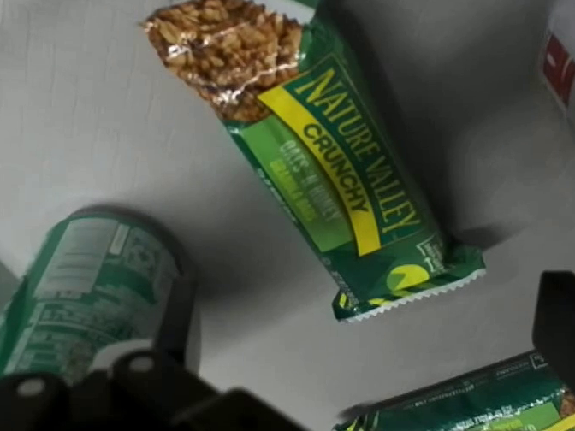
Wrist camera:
Question: The spot at (185, 126) — depth?
Answer: 8.3 inches.

Question: ok so the spot at (343, 113) and the spot at (518, 357), which one is further away from the camera in this shot
Answer: The spot at (518, 357).

Question: what depth is the spot at (480, 172) at
Answer: 8.5 inches.

Question: In this image, which is closer: the spot at (270, 255) or the spot at (37, 345)?
Answer: The spot at (37, 345).

